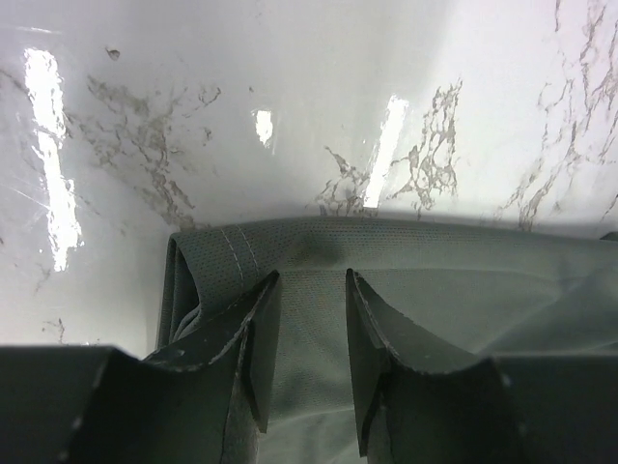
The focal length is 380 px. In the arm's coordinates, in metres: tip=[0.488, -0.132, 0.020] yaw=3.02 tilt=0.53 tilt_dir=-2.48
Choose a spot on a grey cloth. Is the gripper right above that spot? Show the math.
Grey cloth: pixel (486, 289)
Going straight down, the gripper lands at: (305, 273)
Gap right in the image ~ 0.109 m
Gap up in the image ~ -0.042 m
Image right, in the arm's axes = (cos(yaw), sin(yaw)) = (cos(3.02), sin(3.02)) = (-0.993, 0.121)
Image up, in the arm's axes = (-sin(yaw), cos(yaw)) = (-0.121, -0.993)
Move = gap right * image right + gap up * image up = 0.109 * (-0.993, 0.121) + (-0.042) * (-0.121, -0.993) = (-0.103, 0.055) m
Target = tip + move = (0.488, -0.132) + (-0.103, 0.055) = (0.385, -0.077) m
Distance to move = sqrt((-0.103)**2 + 0.055**2) = 0.117 m
Lined up (within 0.02 m)? 0.117 >= 0.02, so no
